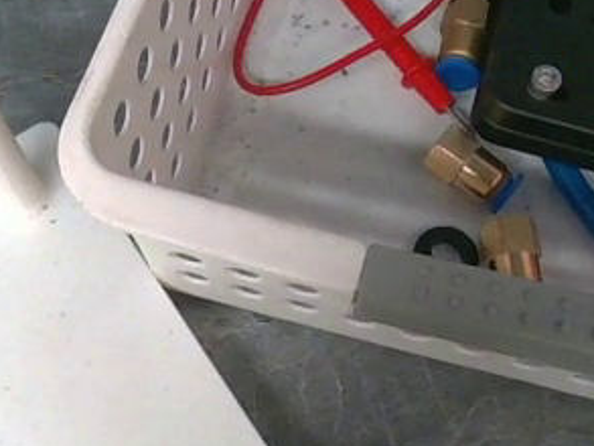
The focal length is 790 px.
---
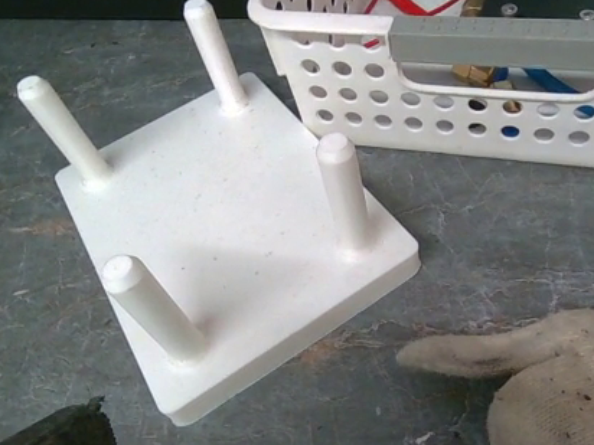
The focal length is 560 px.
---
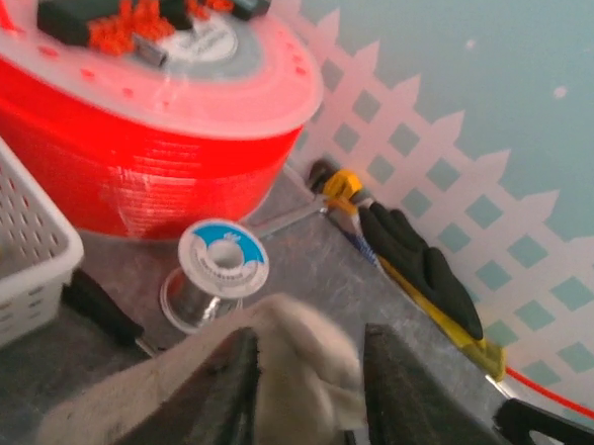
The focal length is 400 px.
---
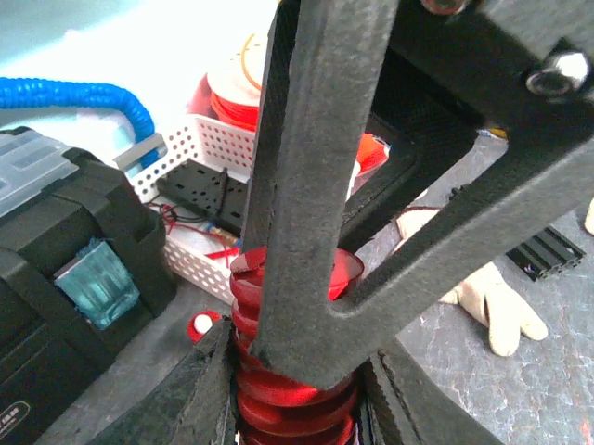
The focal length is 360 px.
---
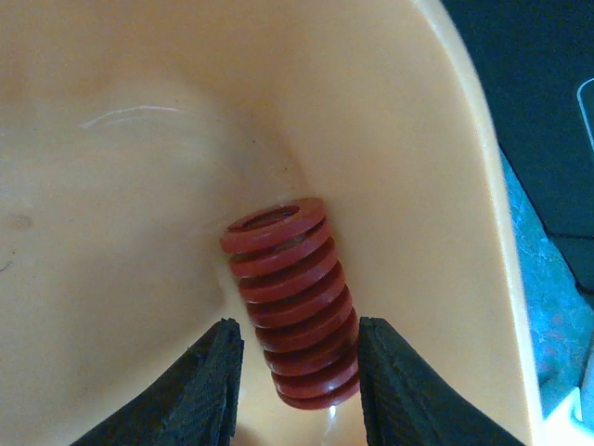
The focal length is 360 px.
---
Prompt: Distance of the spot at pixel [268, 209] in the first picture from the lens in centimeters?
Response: 24 cm

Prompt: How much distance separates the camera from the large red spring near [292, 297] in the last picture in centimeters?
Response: 9 cm

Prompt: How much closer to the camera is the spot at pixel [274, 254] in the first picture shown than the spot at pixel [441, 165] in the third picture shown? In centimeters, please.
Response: 25 cm

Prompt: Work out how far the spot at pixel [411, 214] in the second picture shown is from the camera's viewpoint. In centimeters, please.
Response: 26 cm

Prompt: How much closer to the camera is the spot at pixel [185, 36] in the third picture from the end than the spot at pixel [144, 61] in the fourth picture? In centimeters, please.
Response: 19 cm

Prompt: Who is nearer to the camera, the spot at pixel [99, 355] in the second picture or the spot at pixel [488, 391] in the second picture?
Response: The spot at pixel [488, 391] in the second picture

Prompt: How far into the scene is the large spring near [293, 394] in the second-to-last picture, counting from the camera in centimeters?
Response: 7 cm

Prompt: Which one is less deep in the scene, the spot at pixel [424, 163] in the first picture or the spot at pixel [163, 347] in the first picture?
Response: The spot at pixel [163, 347] in the first picture

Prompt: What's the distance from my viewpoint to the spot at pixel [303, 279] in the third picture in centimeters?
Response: 38 cm

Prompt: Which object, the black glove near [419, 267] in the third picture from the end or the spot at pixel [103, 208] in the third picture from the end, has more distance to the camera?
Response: The black glove near [419, 267] in the third picture from the end

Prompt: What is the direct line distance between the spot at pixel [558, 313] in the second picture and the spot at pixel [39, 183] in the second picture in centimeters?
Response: 27 cm

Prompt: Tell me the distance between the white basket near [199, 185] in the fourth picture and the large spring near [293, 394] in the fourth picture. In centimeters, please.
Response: 49 cm

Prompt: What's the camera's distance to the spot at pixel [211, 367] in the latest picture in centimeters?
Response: 7 cm

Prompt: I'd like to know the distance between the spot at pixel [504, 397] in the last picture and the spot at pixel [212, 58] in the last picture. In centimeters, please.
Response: 11 cm

